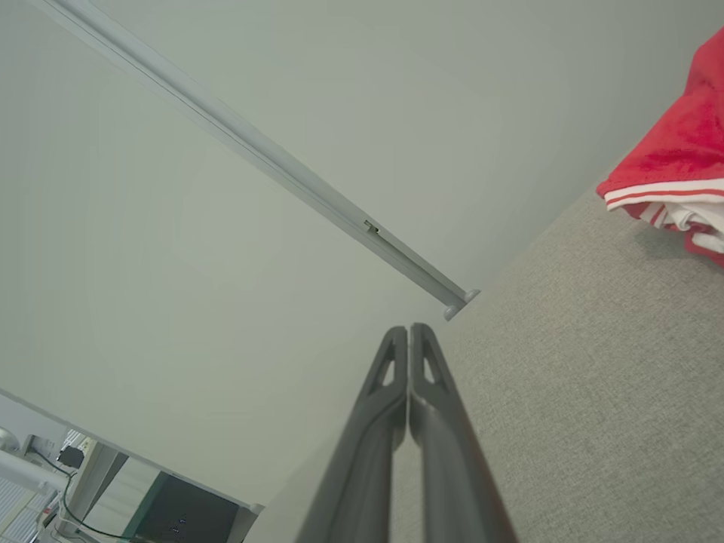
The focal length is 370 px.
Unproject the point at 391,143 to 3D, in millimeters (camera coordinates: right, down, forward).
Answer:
(53, -226, 678)

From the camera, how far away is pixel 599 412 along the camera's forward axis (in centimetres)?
20.0

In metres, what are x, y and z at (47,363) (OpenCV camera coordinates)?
(-0.814, 0.241, 1.014)

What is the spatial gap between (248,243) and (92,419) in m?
0.752

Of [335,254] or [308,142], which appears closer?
[308,142]

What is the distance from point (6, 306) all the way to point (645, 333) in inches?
47.36

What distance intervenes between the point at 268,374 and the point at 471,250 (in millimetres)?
591

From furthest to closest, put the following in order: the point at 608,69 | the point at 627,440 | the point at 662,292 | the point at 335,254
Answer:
1. the point at 335,254
2. the point at 608,69
3. the point at 662,292
4. the point at 627,440

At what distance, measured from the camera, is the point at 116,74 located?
27.77 inches

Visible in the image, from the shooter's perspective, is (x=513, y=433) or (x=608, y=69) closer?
(x=513, y=433)

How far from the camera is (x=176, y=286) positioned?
0.876 meters

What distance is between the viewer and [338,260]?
80.1cm

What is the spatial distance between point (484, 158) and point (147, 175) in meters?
0.641

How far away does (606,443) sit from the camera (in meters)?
0.185

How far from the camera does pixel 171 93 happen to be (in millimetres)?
706

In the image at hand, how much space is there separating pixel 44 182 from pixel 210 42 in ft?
1.523

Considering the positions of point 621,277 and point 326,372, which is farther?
point 326,372

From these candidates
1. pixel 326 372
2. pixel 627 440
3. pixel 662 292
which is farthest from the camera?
pixel 326 372

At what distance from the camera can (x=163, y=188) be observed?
0.784m

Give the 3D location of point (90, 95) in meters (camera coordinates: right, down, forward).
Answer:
(-0.484, -0.313, 0.727)

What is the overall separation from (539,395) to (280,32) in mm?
656

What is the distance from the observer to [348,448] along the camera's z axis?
6.5cm

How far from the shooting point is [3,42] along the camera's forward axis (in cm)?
70.6
